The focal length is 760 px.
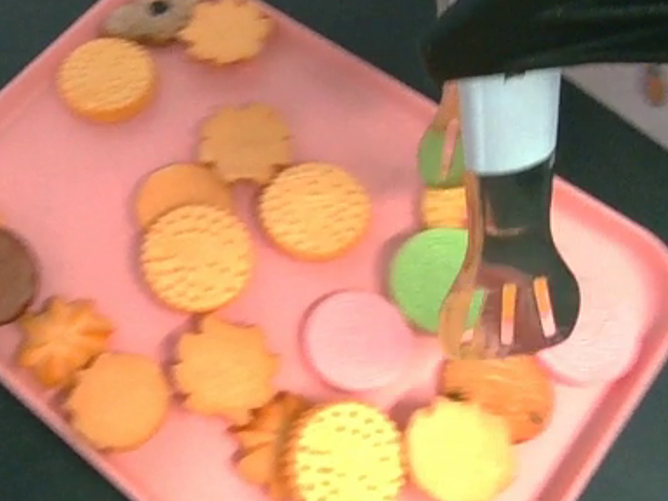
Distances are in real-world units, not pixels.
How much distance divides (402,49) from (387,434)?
19.7 cm

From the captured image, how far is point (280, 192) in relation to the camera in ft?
1.111

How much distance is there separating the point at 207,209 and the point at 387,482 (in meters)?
0.133

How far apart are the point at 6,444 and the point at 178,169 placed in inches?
5.56

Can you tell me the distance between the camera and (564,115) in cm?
38.3

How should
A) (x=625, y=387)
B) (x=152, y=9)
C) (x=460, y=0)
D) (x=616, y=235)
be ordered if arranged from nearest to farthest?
(x=460, y=0) → (x=625, y=387) → (x=616, y=235) → (x=152, y=9)

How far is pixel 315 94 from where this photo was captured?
0.372m

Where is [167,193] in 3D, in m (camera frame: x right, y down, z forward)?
(-0.075, -0.026, 0.335)

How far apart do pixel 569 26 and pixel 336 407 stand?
177mm

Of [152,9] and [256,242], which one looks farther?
[152,9]

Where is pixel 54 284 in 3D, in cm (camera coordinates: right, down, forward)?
(-12.4, 1.5, 32.0)

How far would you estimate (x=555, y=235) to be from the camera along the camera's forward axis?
35.1cm

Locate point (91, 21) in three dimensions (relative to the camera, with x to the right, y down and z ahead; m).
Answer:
(-0.124, -0.118, 0.374)

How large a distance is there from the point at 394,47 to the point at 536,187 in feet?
0.754

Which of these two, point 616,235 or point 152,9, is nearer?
point 616,235

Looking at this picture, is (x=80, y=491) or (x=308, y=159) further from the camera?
(x=308, y=159)

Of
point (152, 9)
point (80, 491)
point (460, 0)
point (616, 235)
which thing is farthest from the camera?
point (152, 9)

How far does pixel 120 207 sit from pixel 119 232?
1.2 centimetres

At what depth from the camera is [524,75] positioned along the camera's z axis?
161 mm

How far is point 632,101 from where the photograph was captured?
0.376 m

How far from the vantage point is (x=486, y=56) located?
0.508 feet

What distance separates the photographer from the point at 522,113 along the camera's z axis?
0.549 feet

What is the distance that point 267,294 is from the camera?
32.7cm
